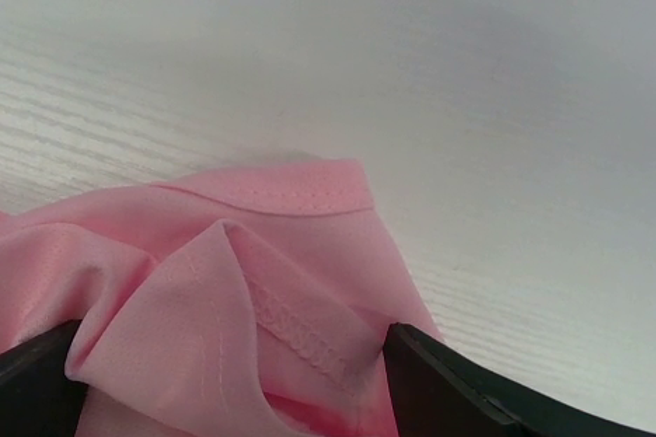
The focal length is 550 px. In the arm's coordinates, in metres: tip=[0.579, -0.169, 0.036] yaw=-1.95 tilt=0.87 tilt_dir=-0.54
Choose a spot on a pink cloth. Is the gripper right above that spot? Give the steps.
Pink cloth: at (237, 297)
Going straight down, the gripper lands at: (237, 334)
Offset right in the picture ~ -0.002 m
Offset up in the picture ~ 0.011 m
Picture right, in the arm's axes = (cos(yaw), sin(yaw)) = (cos(-1.95), sin(-1.95)) = (-0.370, -0.929)
Picture up, in the arm's axes = (-sin(yaw), cos(yaw)) = (0.929, -0.370)
Move = offset right * picture right + offset up * picture up = -0.002 * (-0.370, -0.929) + 0.011 * (0.929, -0.370) = (0.011, -0.002) m
Goal = tip + move = (0.579, -0.169) + (0.011, -0.002) = (0.590, -0.171) m
Distance to move = sqrt(0.011**2 + (-0.002)**2) = 0.011 m
Lined up (within 0.02 m)? 0.011 < 0.02, so yes
